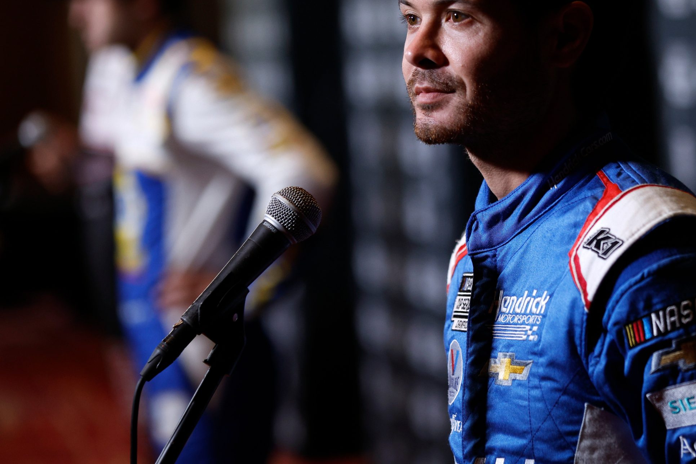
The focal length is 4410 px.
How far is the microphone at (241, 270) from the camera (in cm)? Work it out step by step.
Edge pixels: (141, 371), (319, 207)
Real span across the view ~ 21.0 cm
Span in pixels = sqrt((319 - 141)**2 + (371 - 207)**2) = 242 px
Depth = focal length * real span / span in pixels = 4410 * 21.0 / 242 = 382.7 cm
